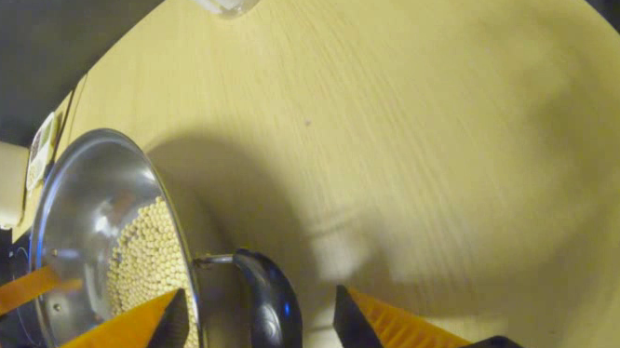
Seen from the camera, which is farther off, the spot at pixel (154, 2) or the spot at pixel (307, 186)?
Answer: the spot at pixel (154, 2)
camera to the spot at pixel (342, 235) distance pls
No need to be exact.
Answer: 17 centimeters or so.
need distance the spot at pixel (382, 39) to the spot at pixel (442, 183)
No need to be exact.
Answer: Around 12 centimeters.
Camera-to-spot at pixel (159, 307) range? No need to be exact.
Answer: I'd estimate 11 centimeters.
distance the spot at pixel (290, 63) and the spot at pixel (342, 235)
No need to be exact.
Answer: Roughly 15 centimeters.
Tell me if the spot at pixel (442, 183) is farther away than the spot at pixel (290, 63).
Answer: No
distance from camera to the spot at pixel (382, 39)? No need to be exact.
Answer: Depth: 19 centimeters.
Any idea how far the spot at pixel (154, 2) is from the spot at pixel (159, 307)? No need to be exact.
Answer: They're about 47 centimeters apart.
